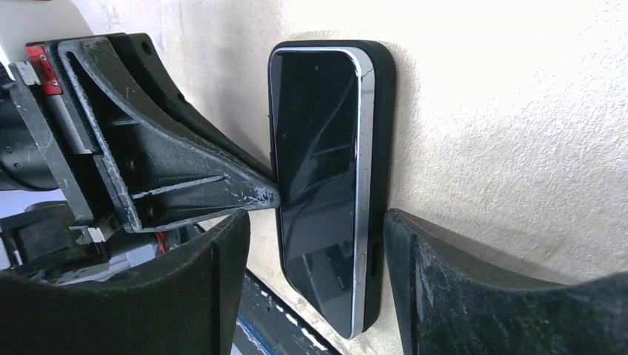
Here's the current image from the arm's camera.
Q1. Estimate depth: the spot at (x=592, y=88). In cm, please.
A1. 8.8

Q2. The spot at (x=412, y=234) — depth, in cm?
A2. 10.8

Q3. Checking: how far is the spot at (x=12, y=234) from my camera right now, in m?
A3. 0.317

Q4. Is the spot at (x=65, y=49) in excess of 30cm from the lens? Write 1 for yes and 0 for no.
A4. 0

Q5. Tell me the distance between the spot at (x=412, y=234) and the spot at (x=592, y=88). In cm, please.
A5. 6.5

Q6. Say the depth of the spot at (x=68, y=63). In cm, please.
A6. 13.6

